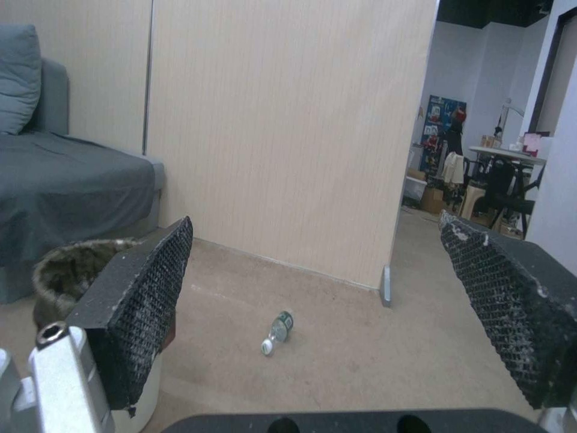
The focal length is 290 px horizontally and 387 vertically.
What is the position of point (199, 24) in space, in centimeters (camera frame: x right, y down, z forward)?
(-40.8, -65.4, 131.7)

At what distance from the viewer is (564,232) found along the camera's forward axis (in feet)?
4.356

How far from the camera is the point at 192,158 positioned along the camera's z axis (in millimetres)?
1455

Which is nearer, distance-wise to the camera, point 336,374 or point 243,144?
point 336,374

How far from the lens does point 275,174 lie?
1403mm

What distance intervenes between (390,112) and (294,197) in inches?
20.30

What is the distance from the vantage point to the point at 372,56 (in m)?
1.234

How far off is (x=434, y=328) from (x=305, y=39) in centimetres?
107.5

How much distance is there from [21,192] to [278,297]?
0.851 metres

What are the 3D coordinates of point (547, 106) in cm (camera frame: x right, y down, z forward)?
(407.6, -130.7, 456.8)

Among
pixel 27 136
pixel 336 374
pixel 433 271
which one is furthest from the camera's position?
pixel 433 271

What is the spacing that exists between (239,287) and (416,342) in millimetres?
703

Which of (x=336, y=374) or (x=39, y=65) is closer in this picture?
(x=336, y=374)

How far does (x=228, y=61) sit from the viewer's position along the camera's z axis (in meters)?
1.333

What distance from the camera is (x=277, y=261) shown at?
1492mm

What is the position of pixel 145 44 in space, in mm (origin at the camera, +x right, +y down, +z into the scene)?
(-687, -614, 1375)

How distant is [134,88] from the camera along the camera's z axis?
4.684 ft

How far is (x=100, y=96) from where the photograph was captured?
145.8 centimetres

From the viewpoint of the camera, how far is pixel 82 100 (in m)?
1.475

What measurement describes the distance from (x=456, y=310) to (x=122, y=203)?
1567 millimetres

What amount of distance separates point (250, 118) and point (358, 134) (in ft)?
1.648

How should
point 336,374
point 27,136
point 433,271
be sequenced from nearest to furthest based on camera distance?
point 336,374 → point 27,136 → point 433,271
